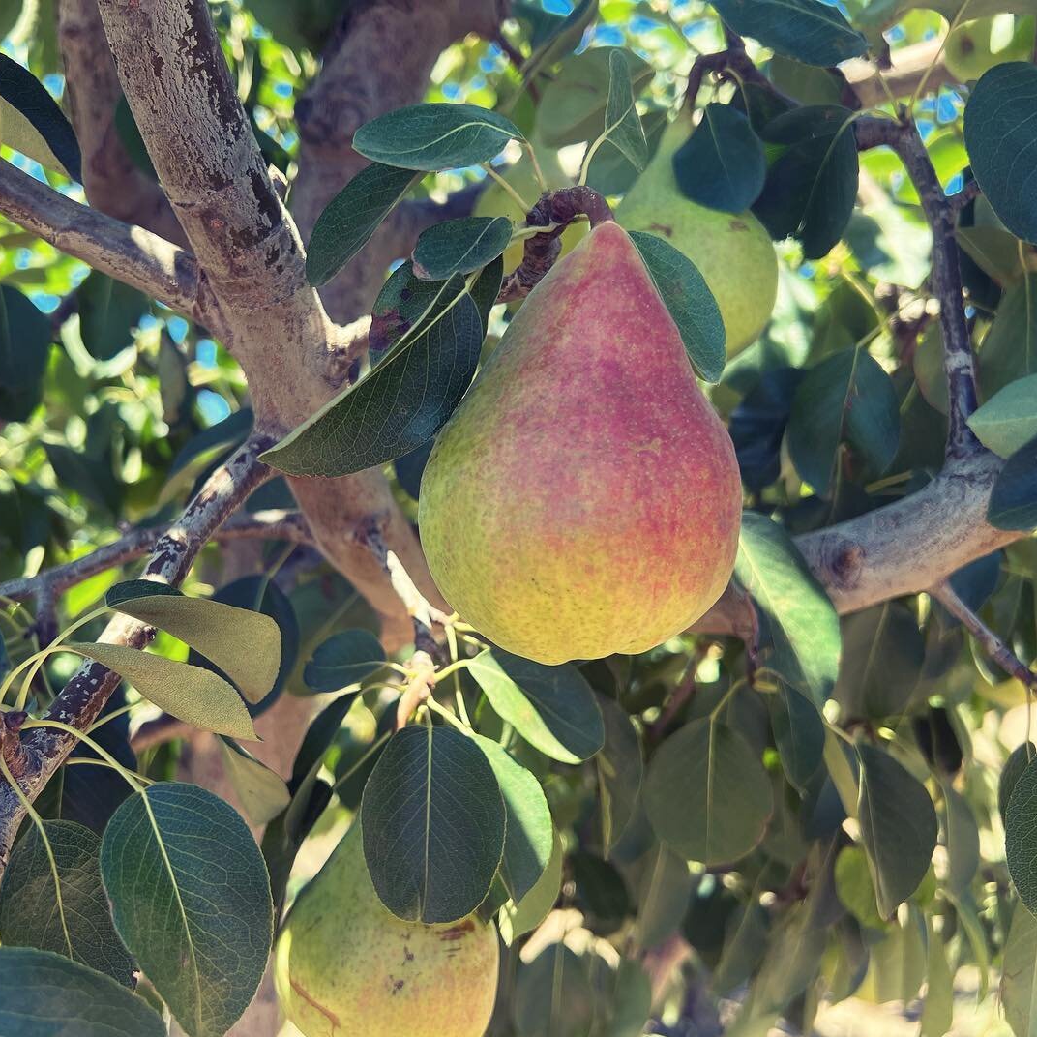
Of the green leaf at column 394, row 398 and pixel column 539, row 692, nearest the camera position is the green leaf at column 394, row 398.
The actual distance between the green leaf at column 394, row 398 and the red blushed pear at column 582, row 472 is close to 5 centimeters.
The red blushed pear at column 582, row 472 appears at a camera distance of 39 centimeters.
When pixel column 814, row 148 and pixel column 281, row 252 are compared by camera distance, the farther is pixel column 814, row 148.
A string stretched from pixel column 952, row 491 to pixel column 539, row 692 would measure 13 centimeters.
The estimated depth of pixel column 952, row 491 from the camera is 53 centimeters.
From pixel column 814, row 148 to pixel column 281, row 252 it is 21 centimeters.
